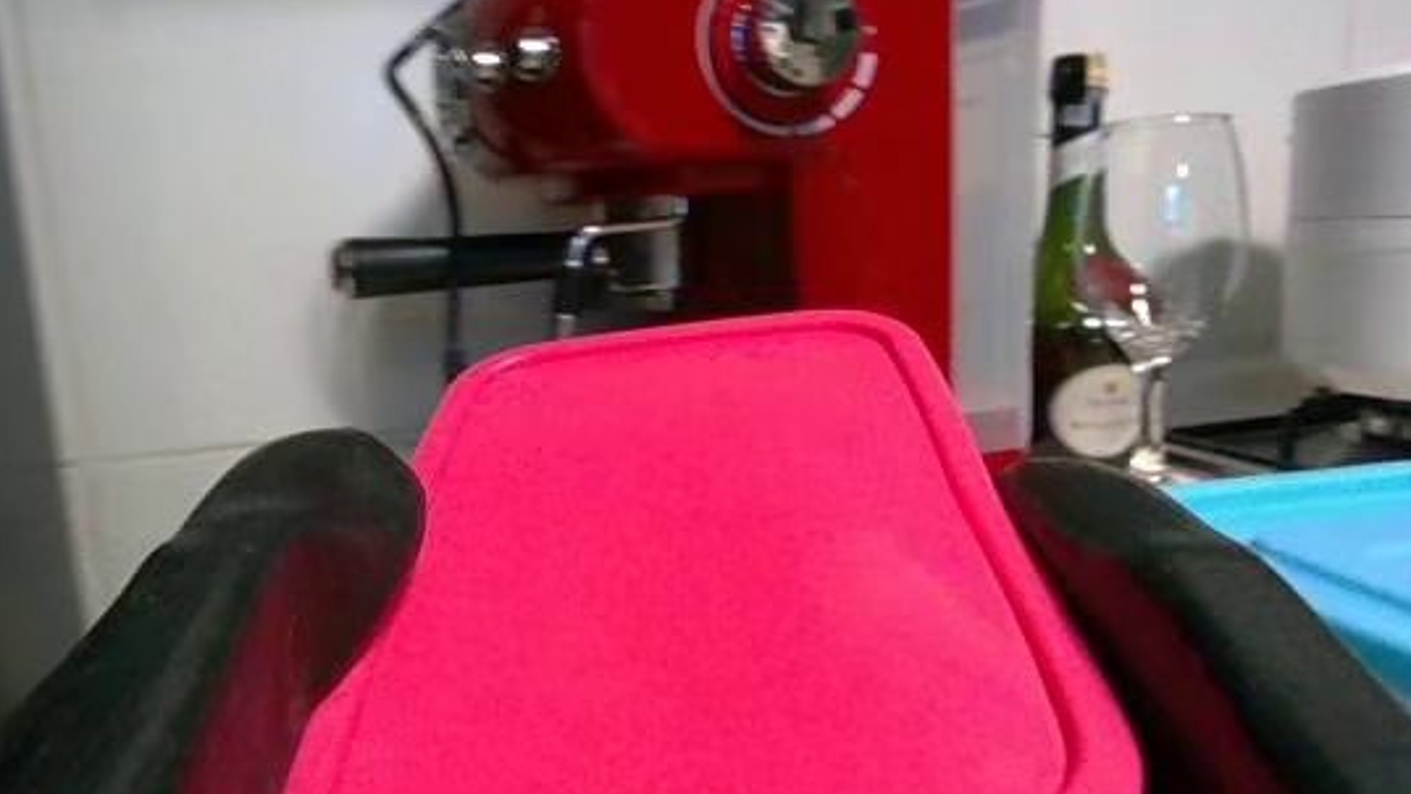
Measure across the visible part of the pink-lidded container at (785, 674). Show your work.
True size ≈ 5.5 cm
Edges: (346, 679), (1095, 671)
Apparent size = √((1095 - 346)² + (679 - 671)²) = 749 px
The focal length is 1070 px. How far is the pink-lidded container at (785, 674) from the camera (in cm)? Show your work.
Depth = focal length × true size / apparent size = 1070 × 5.5 / 749 = 7.9 cm
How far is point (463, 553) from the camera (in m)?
0.102
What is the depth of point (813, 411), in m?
0.118
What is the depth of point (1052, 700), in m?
0.073
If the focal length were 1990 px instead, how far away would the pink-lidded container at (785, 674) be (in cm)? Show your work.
Depth = focal length × true size / apparent size = 1990 × 5.5 / 749 = 14.6 cm
